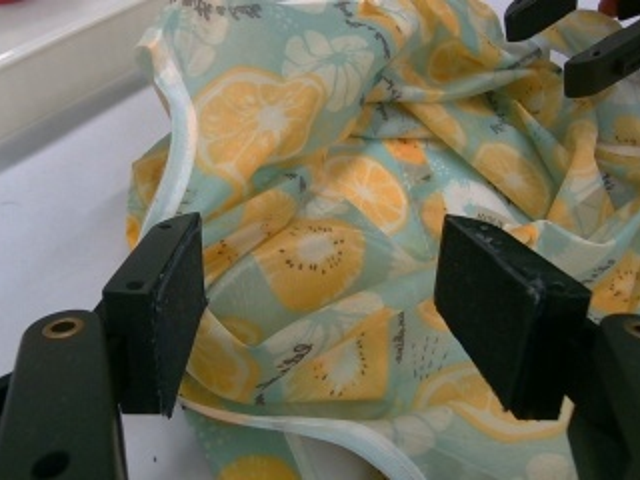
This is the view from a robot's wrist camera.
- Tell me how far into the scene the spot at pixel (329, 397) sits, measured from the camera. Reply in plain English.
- Relative to the camera, the spot at pixel (329, 397) sits at a depth of 147 millimetres.
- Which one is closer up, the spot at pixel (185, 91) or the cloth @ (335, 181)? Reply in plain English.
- Of the two, the spot at pixel (185, 91) and the cloth @ (335, 181), the one nearest the camera is the spot at pixel (185, 91).
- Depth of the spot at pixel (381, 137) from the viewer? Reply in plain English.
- The spot at pixel (381, 137) has a depth from the camera of 240 millimetres.
